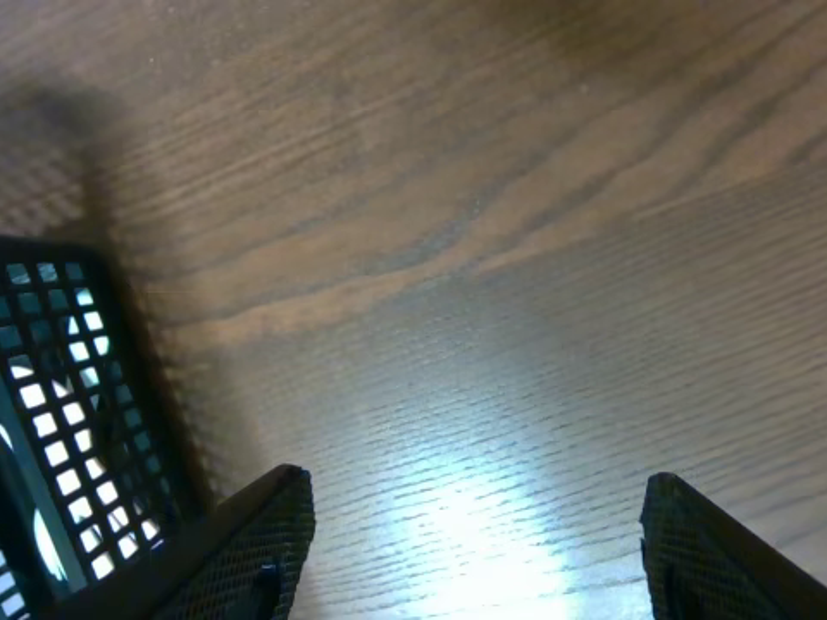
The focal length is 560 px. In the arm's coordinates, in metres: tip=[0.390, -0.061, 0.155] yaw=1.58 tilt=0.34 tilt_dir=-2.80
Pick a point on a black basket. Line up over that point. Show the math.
Black basket: pixel (49, 421)
Going straight down, the gripper lands at: (517, 346)
Gap right in the picture: about -0.179 m
Gap up in the picture: about -0.023 m
Picture right, in the arm's axes = (cos(yaw), sin(yaw)) = (cos(1.58), sin(1.58)) = (-0.009, 1.000)
Picture up, in the arm's axes = (-sin(yaw), cos(yaw)) = (-1.000, -0.009)
Move = gap right * picture right + gap up * picture up = -0.179 * (-0.009, 1.000) + (-0.023) * (-1.000, -0.009) = (0.025, -0.179) m
Goal = tip + move = (0.390, -0.061) + (0.025, -0.179) = (0.415, -0.240) m
Distance to move = sqrt(0.025^2 + (-0.179)^2) = 0.181 m
Lined up to begin with (within 0.02 m)? 0.181 >= 0.02, so no
